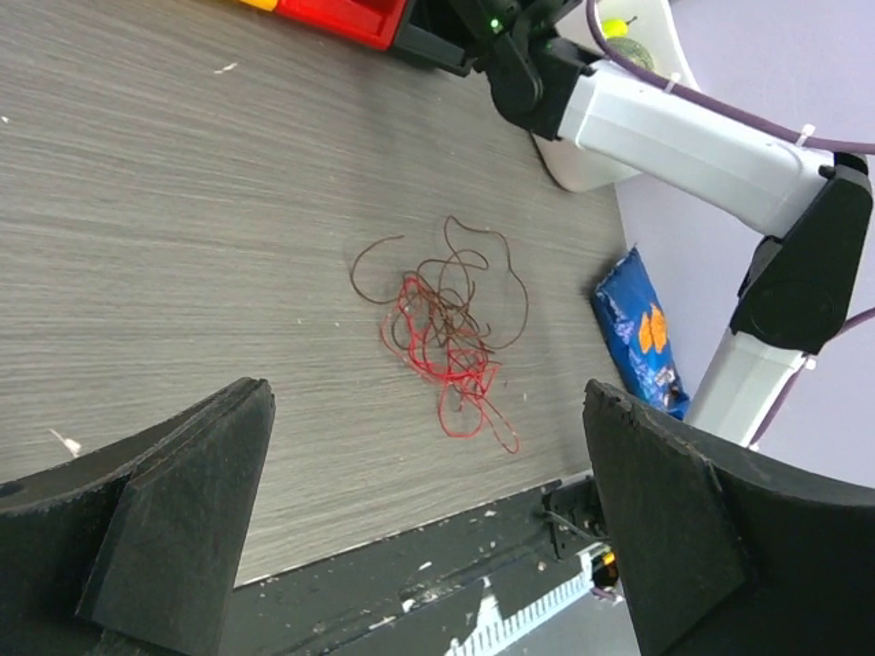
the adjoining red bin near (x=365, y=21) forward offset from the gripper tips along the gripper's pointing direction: 439 mm
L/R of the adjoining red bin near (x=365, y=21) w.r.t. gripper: Left
